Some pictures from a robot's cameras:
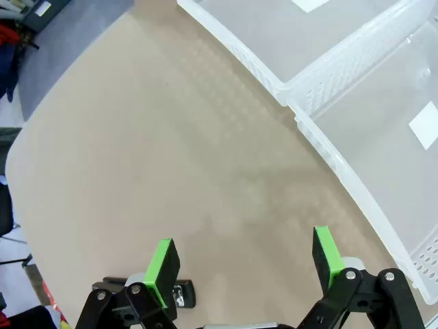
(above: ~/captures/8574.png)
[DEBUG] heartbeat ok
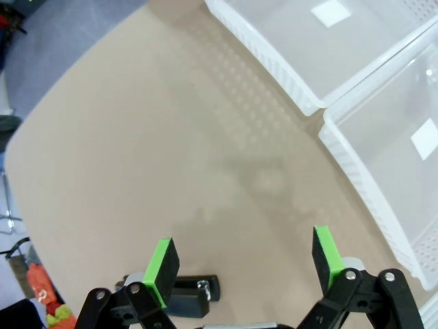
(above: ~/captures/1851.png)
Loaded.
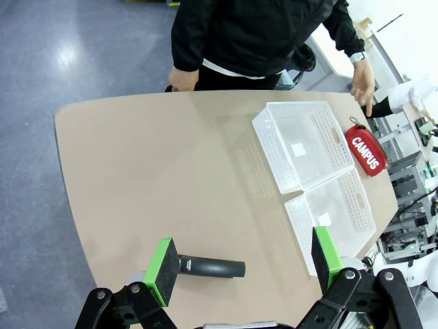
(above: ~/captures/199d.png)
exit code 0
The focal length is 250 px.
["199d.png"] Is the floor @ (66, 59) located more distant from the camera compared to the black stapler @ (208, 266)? yes
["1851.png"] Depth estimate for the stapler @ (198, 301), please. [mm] The depth is 217 mm.
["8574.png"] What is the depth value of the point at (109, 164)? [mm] 290 mm.
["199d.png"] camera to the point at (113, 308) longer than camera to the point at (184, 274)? no
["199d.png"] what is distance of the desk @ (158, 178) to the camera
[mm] That's 434 mm.
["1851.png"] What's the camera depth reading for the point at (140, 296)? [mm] Maybe 90 mm.
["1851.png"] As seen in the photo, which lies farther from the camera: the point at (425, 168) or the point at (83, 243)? The point at (83, 243) lies farther out.
